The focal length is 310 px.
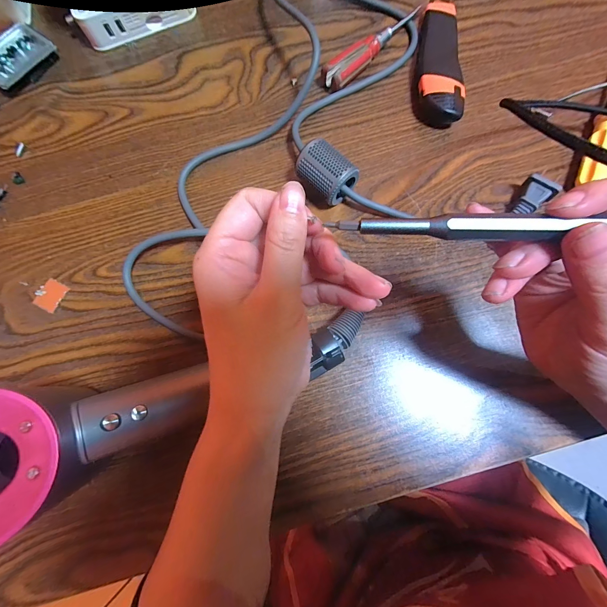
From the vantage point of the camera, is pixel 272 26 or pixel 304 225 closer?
pixel 304 225

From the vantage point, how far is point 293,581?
376 millimetres

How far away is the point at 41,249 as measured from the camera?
28.5cm

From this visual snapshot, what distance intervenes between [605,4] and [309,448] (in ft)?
1.741

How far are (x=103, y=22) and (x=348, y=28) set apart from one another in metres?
0.249

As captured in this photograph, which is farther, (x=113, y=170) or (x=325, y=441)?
(x=113, y=170)

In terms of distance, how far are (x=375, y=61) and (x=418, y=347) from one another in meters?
0.295

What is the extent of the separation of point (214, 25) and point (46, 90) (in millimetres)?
188

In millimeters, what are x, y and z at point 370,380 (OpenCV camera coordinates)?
(56, 64, 252)

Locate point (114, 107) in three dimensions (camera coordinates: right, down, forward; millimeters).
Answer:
(-192, -201, 311)

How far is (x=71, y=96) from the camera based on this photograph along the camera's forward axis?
316mm

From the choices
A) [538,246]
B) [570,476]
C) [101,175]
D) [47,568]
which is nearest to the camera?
[538,246]

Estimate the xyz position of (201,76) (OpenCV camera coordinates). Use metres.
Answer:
(-0.105, -0.235, 0.315)

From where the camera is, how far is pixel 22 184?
0.296 metres

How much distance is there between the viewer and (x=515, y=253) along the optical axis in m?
0.122

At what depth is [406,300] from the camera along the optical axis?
0.263 m

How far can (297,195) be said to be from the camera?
5.13 inches

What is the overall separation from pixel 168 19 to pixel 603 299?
1.471 feet

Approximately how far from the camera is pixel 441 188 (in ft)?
0.926

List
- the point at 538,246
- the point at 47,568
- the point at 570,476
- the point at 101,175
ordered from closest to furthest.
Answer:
1. the point at 538,246
2. the point at 47,568
3. the point at 101,175
4. the point at 570,476

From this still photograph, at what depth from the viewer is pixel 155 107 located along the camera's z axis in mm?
309

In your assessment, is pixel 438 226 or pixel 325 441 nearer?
pixel 438 226

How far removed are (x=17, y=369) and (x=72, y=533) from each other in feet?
0.465
